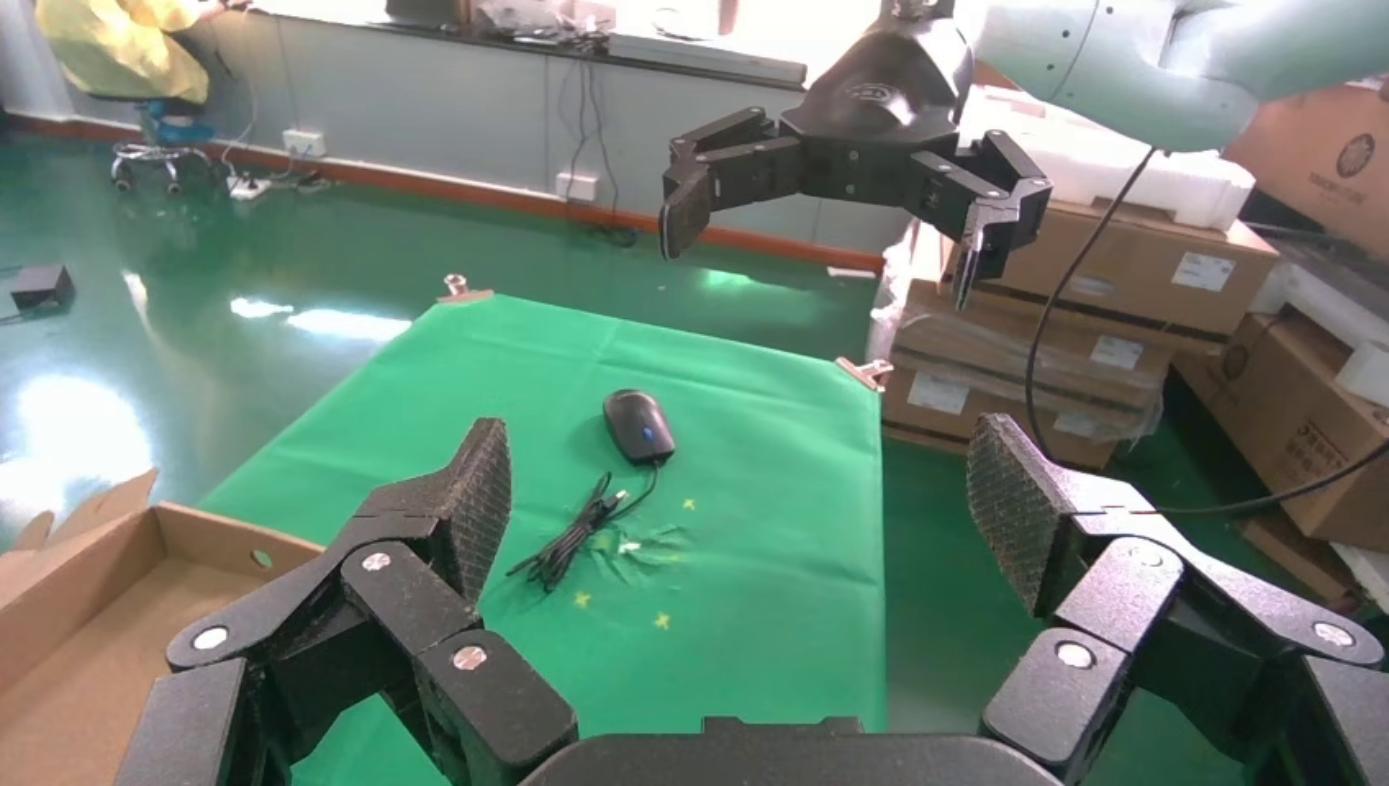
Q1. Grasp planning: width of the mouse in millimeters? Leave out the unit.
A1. 57

